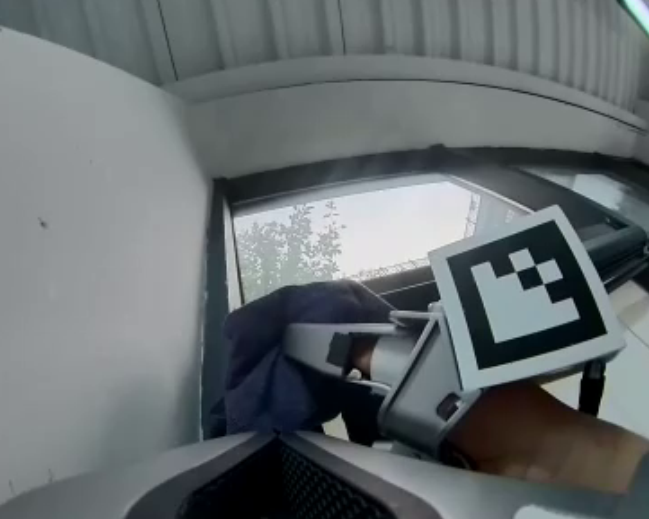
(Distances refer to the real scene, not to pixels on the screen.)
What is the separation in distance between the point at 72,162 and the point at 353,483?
181mm

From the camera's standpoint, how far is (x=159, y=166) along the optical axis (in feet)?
0.88

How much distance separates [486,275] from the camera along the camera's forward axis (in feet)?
0.32

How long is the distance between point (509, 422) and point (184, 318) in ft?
0.84

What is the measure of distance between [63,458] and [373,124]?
122.8 centimetres

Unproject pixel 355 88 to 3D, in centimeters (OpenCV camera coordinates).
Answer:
(13.3, -65.3, 99.2)

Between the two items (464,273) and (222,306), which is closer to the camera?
(464,273)

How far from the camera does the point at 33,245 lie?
0.07 meters

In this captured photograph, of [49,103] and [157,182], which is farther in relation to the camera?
[157,182]

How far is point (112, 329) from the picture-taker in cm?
10.7

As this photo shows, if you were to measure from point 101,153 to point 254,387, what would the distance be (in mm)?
181

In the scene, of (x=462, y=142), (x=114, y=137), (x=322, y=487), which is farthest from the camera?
(x=462, y=142)

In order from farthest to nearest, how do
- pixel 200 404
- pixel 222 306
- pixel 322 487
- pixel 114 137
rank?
pixel 222 306
pixel 200 404
pixel 114 137
pixel 322 487

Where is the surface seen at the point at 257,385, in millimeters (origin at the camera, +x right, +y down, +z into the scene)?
(-41, 80, 155)

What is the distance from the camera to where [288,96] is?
928 mm

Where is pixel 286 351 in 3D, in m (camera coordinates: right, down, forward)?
(-0.025, 0.062, 0.176)

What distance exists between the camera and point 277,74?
931 mm

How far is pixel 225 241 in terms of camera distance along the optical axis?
48.6cm

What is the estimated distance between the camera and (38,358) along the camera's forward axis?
0.06 m

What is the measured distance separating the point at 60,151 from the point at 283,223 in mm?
923

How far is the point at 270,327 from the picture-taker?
188mm

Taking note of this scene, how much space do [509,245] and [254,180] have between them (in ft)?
3.31

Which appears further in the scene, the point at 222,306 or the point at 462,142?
the point at 462,142
